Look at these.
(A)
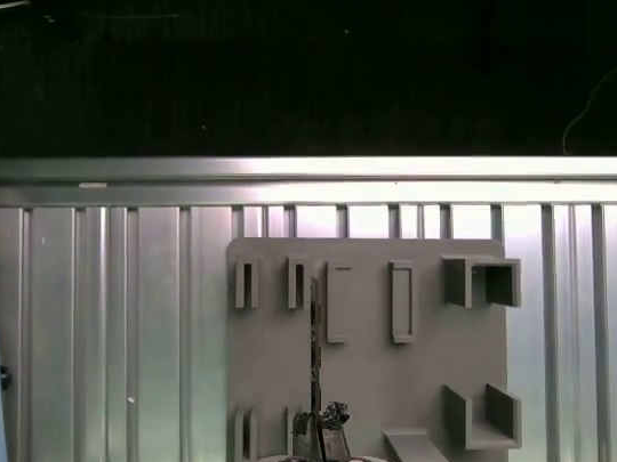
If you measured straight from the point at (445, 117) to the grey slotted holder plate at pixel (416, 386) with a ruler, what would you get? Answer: 39.0 inches
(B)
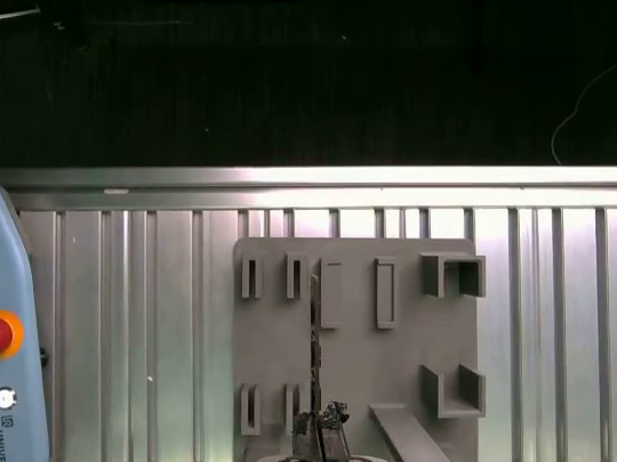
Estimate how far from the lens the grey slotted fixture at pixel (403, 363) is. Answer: I'd estimate 15.3 inches.
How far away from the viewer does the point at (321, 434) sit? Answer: Close to 5.8 inches.
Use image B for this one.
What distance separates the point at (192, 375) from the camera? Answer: The camera is 15.0 inches from the point at (192, 375).
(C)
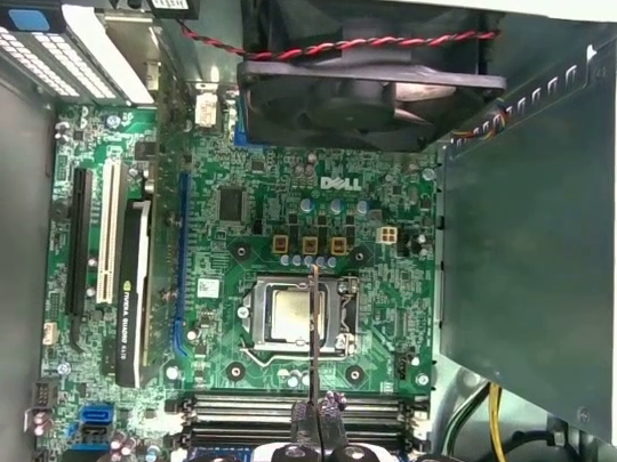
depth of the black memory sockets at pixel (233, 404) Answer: Approximately 10.9 inches.
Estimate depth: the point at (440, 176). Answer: Approximately 12.2 inches.
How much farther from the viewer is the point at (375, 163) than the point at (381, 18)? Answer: The point at (375, 163) is farther by 5.8 inches.
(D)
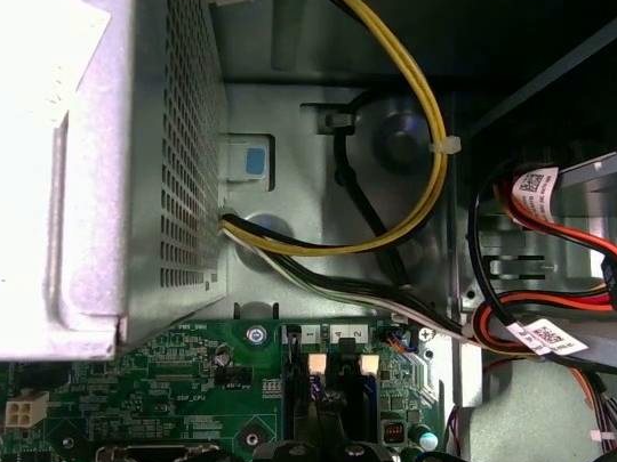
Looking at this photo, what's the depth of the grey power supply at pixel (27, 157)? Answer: Close to 2.0 inches.
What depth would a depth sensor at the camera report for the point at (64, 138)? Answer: About 2.0 inches from the camera.
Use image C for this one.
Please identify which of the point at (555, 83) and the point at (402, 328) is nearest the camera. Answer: That's the point at (555, 83).
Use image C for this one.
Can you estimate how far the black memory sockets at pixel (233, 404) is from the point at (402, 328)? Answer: Estimated: 4.6 inches.
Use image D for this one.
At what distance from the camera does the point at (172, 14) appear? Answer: Approximately 3.1 inches.
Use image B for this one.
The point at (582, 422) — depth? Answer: Depth: 15.8 inches.
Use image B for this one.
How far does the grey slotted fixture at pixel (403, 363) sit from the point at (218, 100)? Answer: It's about 38.8 inches.
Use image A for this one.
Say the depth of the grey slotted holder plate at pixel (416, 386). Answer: Looks like 13.2 inches.
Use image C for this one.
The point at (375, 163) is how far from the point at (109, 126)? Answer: They're about 6.7 inches apart.
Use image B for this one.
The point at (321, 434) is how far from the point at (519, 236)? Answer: Roughly 12.7 inches.
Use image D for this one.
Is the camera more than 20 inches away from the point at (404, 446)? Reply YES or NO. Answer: NO
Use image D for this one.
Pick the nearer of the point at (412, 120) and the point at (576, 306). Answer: Pretty sure it's the point at (576, 306).
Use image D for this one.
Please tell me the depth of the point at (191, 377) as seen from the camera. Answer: About 7.3 inches.
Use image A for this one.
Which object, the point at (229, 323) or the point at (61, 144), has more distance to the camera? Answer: It's the point at (61, 144).
